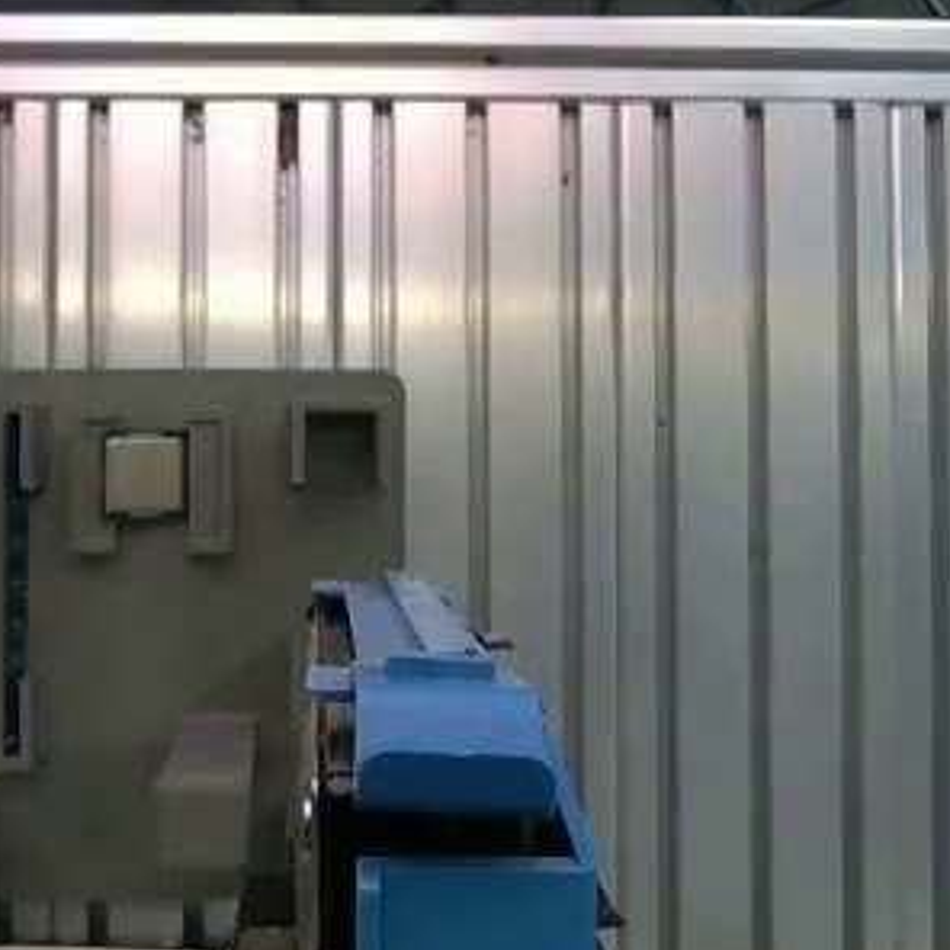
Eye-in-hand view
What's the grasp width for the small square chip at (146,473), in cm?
3.2cm.
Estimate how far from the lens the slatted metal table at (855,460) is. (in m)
0.544m.
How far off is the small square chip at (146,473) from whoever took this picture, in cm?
51.7cm.
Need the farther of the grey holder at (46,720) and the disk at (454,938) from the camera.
The grey holder.
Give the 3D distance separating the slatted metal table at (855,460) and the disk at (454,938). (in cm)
48.5cm.
